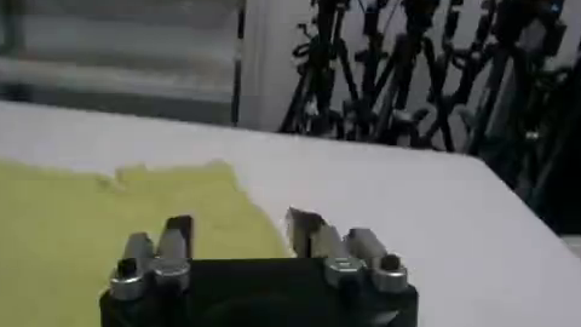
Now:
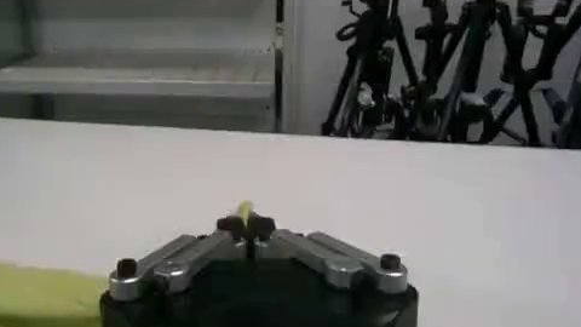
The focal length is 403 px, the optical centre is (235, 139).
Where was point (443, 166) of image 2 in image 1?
[341, 157]
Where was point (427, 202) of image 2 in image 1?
[321, 178]
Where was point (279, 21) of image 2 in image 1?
[239, 36]
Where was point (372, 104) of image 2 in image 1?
[316, 115]
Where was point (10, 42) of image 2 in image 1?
out of view
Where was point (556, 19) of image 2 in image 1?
[472, 55]
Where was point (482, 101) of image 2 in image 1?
[410, 118]
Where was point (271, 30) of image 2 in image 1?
[233, 43]
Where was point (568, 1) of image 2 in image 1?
[481, 40]
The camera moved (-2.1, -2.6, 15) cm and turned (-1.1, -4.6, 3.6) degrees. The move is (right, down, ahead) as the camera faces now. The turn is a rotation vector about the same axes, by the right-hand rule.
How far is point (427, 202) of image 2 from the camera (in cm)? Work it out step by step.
Match in image 1: (321, 178)
Lens distortion: small
Without the rotation = (321, 178) rotated by (1.1, 4.6, -3.6) degrees = (357, 164)
Disparity in x = 357 - 427 = -70 px
Pixels from centre = 357 - 235 = 122 px
Depth = (focal length * move right - pixels from centre * move ahead) / disparity = (403 * (-2.1) - 122 * 15) / (-70) = (-846.3 - 1830) / (-70) = -2676.3 / (-70) = 38.2 cm
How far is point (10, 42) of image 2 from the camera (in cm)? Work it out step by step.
Match in image 1: out of view, so can't triangulate
Estimated depth ≈ 134.2 cm
